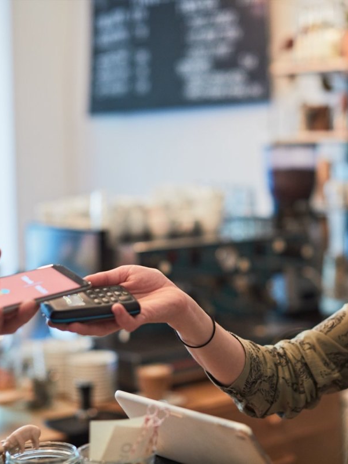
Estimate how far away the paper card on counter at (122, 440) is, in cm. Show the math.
Opposite edges: (89, 440), (156, 440)
True size ≈ 9.4 cm
Apparent size = 156 - 89 = 67 px
Focal length ≈ 770 px
Distance from the camera = focal length · true size / apparent size = 770 · 9.4 / 67 = 108.0 cm
